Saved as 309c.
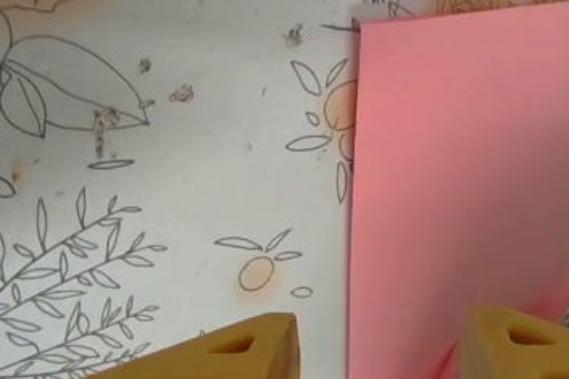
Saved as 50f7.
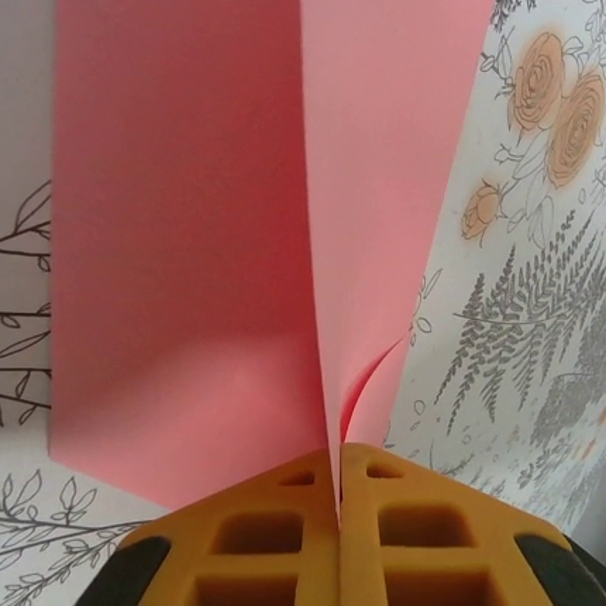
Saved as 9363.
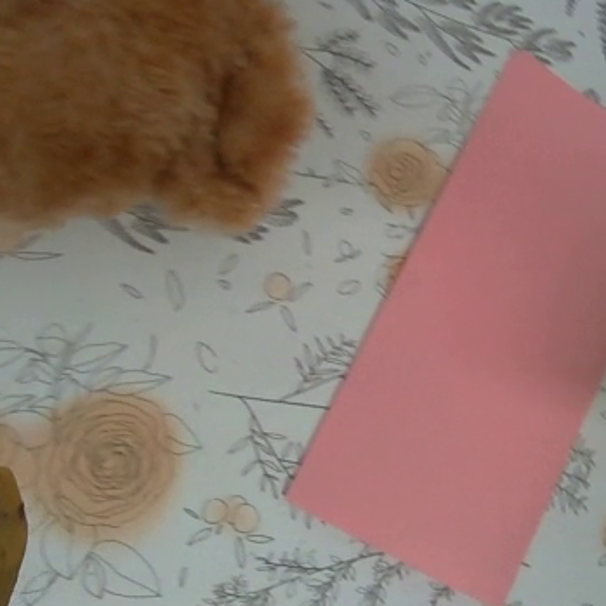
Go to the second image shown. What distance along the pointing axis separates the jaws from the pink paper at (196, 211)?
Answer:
1.7cm
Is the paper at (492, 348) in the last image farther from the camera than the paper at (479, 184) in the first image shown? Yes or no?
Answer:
Yes
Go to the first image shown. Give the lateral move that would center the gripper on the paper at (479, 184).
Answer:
2.9cm right
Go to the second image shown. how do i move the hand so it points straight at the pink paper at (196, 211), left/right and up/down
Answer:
2.4cm left; 4.1cm up
